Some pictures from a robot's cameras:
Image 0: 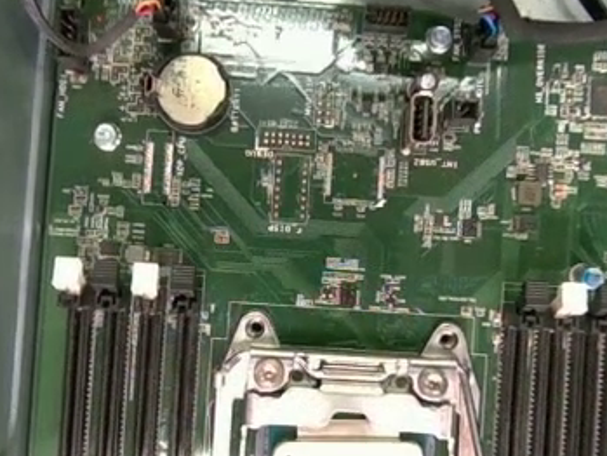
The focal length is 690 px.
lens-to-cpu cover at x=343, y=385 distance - 0.192 metres
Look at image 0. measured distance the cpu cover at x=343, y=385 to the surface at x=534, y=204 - 0.076 metres
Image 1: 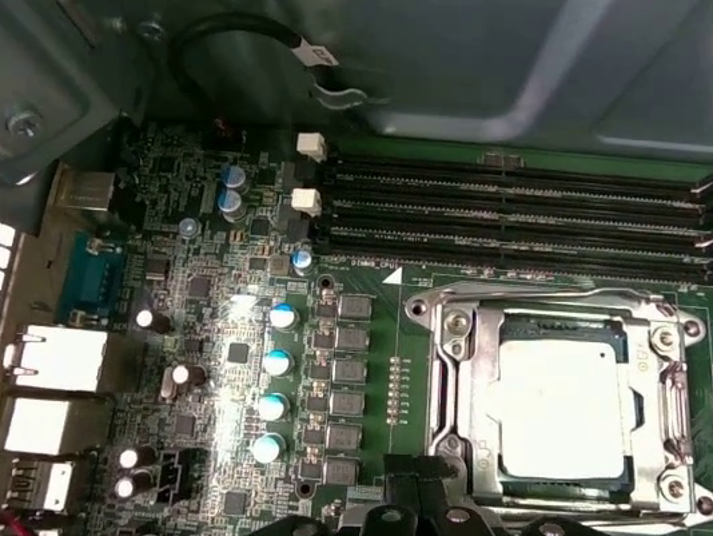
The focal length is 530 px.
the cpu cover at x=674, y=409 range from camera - 0.166 metres
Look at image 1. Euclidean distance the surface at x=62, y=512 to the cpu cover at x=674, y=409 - 0.189 metres
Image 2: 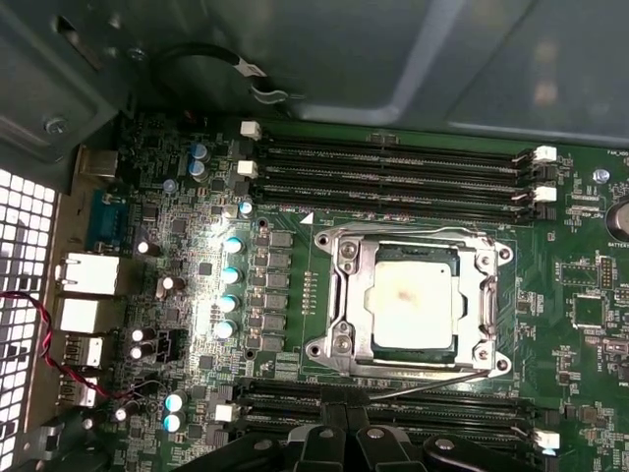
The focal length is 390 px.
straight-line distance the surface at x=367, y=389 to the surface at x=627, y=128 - 0.184 metres
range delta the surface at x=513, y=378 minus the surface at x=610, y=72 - 0.046 metres
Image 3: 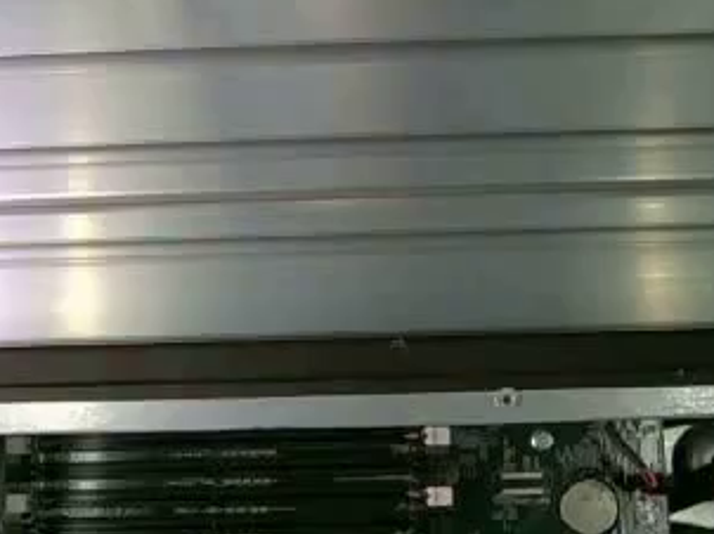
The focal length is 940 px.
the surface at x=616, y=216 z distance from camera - 0.387 metres
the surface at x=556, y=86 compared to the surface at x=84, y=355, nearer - the surface at x=84, y=355
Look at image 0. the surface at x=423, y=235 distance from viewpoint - 0.201 metres
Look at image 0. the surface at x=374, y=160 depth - 0.202 metres
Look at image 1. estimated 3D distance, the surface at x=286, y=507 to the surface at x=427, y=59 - 0.144 metres
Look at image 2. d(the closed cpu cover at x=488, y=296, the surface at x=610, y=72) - 0.106 metres
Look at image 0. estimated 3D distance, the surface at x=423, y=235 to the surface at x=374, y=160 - 0.026 metres
